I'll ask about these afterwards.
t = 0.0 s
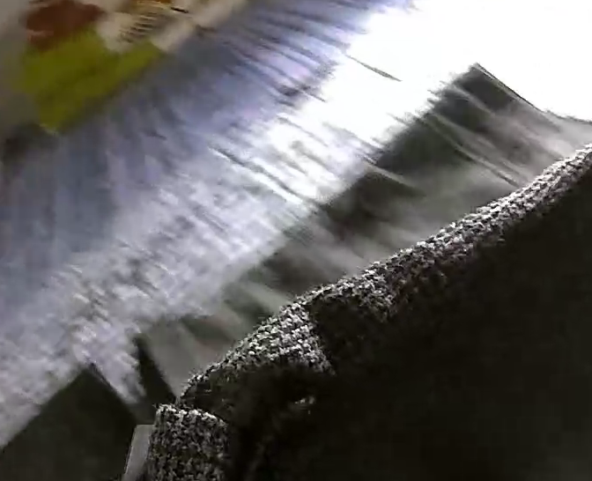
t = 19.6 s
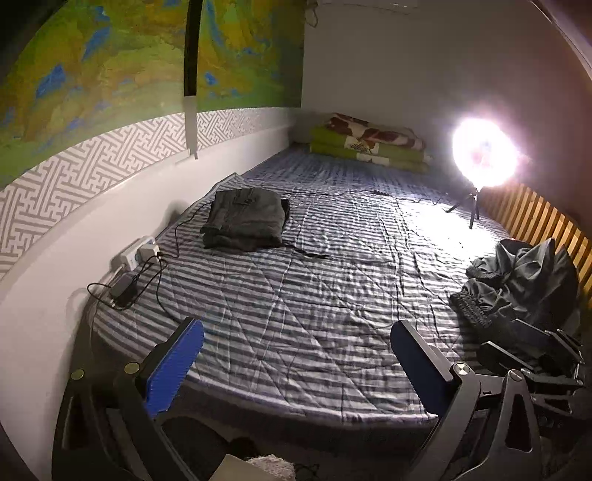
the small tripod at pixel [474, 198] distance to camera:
0.687m
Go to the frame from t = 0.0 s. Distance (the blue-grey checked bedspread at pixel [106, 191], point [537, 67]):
0.564m
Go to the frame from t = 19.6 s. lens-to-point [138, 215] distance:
0.530m
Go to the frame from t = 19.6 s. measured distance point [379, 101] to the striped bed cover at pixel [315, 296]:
1.562m
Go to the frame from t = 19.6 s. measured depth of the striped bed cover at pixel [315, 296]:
0.474m
